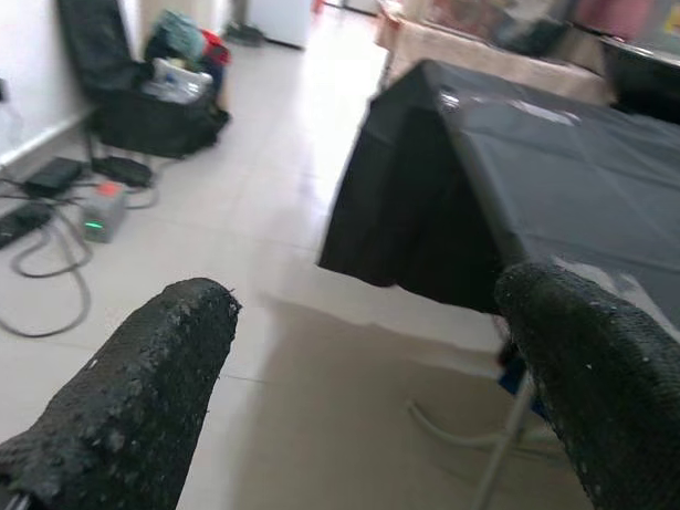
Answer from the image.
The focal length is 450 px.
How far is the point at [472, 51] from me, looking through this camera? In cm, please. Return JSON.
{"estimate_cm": 114.9}
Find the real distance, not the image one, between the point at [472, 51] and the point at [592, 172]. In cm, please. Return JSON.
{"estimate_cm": 85.2}
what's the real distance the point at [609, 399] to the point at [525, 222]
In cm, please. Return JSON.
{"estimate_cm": 26.5}
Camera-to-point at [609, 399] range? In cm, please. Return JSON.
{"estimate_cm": 6.8}
